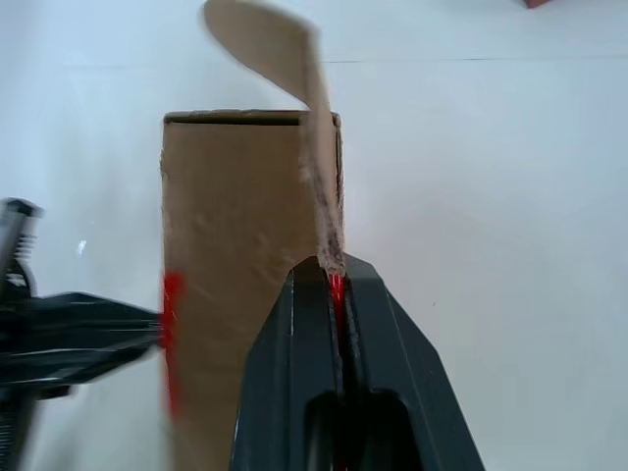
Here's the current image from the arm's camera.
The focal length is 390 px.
Input: Depth of pixel <25, 210> from the viewer? (in millimeters)
Output: about 170 mm
Input: Depth of pixel <22, 335> from the viewer? (in millimeters)
Output: about 147 mm
Input: Depth of pixel <266, 215> from the viewer? (in millimeters)
Output: about 116 mm
Input: Depth of pixel <241, 242> from the viewer? (in millimeters)
Output: about 117 mm
Input: Depth of pixel <28, 225> from the viewer? (in millimeters)
Output: about 171 mm
Input: Depth of pixel <369, 296> from the viewer? (in millimeters)
Output: about 70 mm
Input: Estimate the camera's range to pixel <131, 337>. (in millimeters)
Output: about 151 mm
